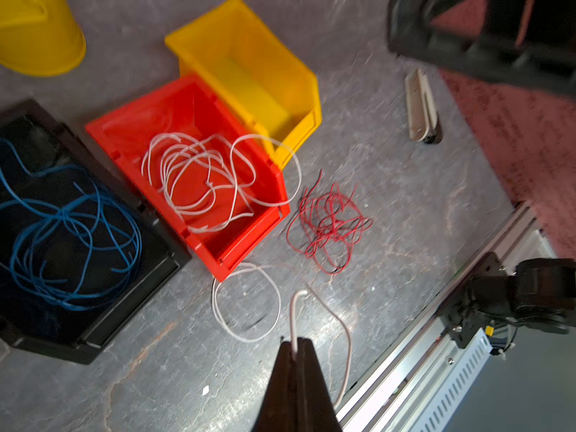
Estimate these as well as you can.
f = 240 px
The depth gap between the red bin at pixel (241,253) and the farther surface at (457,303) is 13 cm.
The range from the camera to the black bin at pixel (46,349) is 19 cm.
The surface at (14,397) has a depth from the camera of 22 cm.
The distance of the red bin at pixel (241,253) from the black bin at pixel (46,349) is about 17 cm.
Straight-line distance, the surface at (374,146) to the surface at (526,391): 50 cm.
